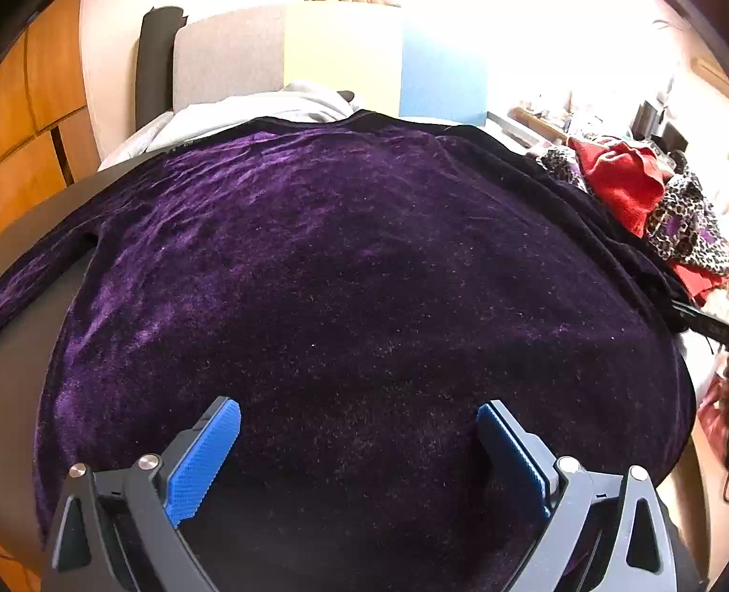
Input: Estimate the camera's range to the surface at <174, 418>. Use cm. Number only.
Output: 10.3
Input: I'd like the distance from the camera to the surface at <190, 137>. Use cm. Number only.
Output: 54.4
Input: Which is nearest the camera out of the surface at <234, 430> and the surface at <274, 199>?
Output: surface at <234, 430>
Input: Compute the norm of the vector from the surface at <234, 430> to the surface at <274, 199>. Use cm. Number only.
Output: 18.1
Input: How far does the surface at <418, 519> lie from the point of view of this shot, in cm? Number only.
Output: 8.4
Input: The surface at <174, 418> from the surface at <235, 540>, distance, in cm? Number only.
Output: 6.2
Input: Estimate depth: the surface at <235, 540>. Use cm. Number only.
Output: 7.2
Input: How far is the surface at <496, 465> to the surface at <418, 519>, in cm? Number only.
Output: 3.6
